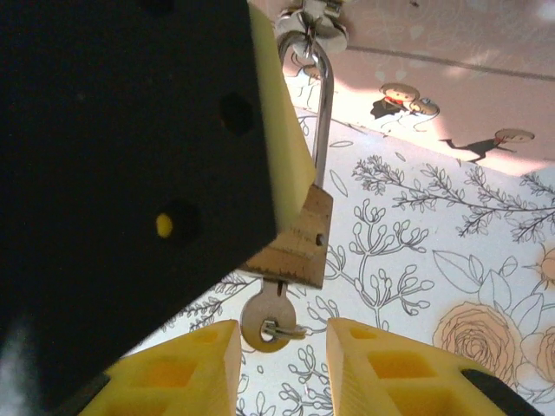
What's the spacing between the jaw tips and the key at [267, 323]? 13 mm
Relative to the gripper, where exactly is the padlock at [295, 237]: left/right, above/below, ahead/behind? 2 mm right, 32 mm up, 1 mm back
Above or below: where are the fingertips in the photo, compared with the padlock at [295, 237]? below
